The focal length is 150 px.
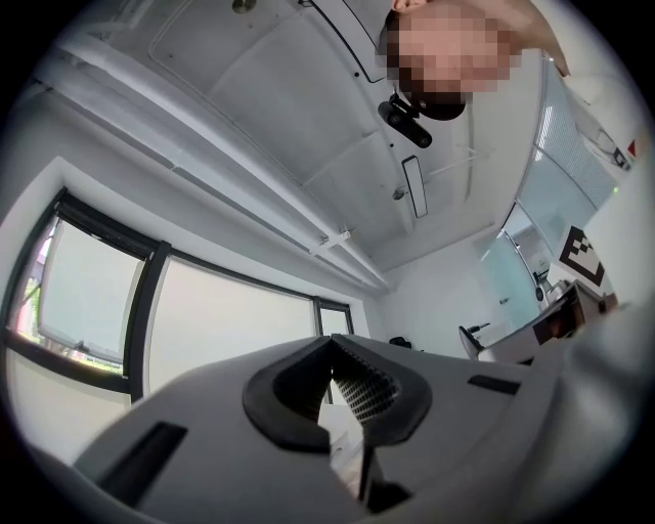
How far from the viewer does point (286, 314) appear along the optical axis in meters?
1.549

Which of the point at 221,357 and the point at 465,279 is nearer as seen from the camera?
the point at 221,357

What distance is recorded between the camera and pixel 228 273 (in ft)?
3.729

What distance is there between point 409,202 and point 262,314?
3072 millimetres

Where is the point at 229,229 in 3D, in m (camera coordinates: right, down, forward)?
(-0.694, -0.219, 0.980)

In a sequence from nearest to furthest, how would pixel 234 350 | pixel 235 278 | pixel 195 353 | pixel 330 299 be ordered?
pixel 195 353 < pixel 234 350 < pixel 235 278 < pixel 330 299

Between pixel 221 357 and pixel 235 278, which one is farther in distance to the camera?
pixel 235 278

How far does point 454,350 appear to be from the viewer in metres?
2.061

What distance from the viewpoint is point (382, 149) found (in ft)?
5.971

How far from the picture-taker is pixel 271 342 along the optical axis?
1.266 metres

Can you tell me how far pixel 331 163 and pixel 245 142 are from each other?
4.831ft

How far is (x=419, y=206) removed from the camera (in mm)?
2128

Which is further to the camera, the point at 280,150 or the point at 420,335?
the point at 420,335

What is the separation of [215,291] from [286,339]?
803 millimetres

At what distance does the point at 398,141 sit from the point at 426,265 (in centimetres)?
237.6

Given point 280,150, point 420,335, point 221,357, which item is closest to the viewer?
point 221,357

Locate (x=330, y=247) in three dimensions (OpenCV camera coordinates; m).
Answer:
(0.020, -0.122, 1.400)

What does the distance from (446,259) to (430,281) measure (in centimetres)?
58.4

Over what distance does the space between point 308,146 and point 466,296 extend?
3.539 metres

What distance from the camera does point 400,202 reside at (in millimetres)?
2533

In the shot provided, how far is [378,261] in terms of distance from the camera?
3.594 m

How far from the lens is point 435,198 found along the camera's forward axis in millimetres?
2667

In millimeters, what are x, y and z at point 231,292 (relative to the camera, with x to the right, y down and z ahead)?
(-798, 264, 1156)
